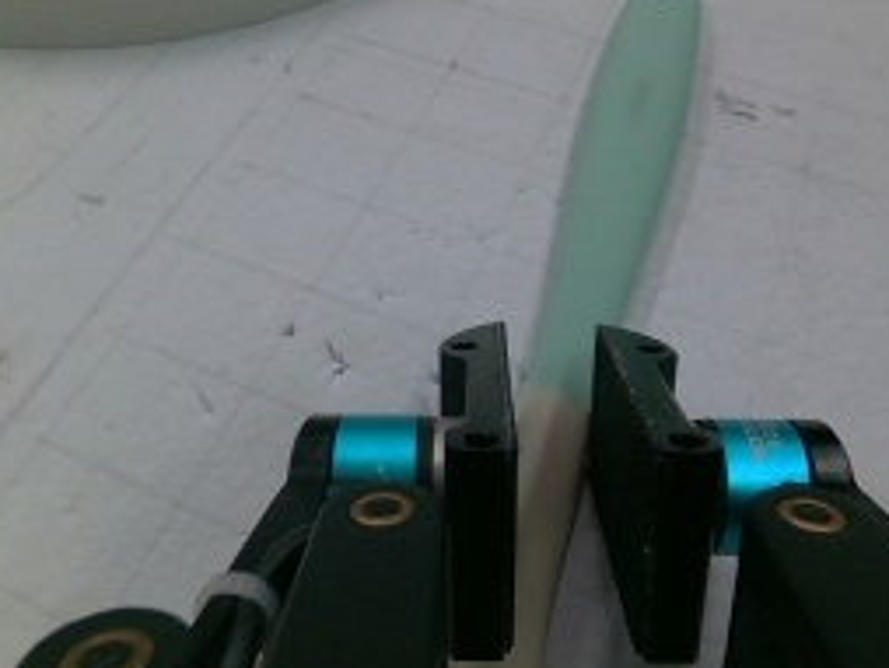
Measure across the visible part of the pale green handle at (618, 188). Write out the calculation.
Physical size ≈ 1.7 cm
Opposite edges: (568, 175), (663, 200)
Size in the image = √((663 − 568)² + (200 − 175)²) = 98 px
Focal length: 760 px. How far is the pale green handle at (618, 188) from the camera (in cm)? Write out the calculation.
Distance = focal length × physical size / size in the image = 760 × 1.7 / 98 = 13.2 cm
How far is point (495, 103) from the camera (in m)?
0.148
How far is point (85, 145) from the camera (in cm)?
14.2
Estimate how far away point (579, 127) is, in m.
0.144
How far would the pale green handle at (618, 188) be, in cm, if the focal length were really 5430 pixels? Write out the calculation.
Distance = focal length × physical size / size in the image = 5430 × 1.7 / 98 = 94.2 cm
